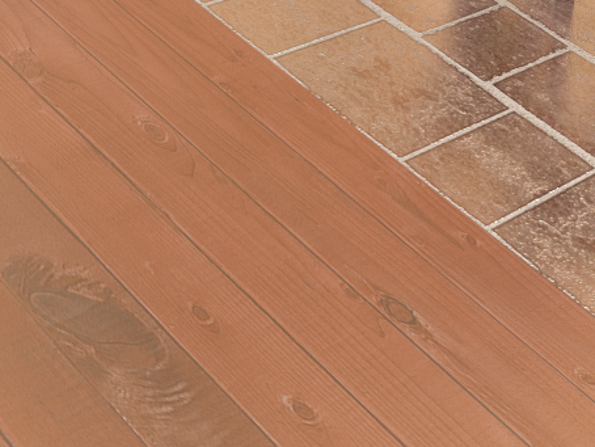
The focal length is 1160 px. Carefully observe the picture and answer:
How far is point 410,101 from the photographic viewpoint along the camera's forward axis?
3026mm

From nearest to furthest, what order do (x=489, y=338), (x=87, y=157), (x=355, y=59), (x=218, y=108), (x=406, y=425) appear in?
1. (x=406, y=425)
2. (x=489, y=338)
3. (x=87, y=157)
4. (x=218, y=108)
5. (x=355, y=59)

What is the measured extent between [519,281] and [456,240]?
178 mm

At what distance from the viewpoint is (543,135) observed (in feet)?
9.73

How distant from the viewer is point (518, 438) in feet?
7.25

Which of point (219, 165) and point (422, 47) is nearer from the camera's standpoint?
point (219, 165)

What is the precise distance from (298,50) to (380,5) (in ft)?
1.20

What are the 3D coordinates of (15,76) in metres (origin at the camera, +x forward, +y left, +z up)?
(2.95, 0.69, 0.36)

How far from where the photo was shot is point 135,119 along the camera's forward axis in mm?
2858

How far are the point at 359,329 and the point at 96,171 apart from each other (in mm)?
739

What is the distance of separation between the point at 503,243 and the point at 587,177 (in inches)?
14.5

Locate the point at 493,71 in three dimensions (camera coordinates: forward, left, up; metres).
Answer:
(3.17, -0.54, 0.42)

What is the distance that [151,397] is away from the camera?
7.28 feet

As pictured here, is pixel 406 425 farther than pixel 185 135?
No

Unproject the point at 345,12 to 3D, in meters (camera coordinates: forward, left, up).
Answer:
(3.33, -0.14, 0.61)

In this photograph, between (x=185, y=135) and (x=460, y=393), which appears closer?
(x=460, y=393)

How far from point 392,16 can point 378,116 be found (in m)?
0.50

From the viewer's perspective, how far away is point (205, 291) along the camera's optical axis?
2.44m

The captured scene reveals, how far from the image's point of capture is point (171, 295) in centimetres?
242

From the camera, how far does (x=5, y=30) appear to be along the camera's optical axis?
3.09 m

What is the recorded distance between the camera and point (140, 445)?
84.1 inches

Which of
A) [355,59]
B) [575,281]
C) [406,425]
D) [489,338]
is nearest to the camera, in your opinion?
[406,425]

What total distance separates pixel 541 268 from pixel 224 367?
77 centimetres
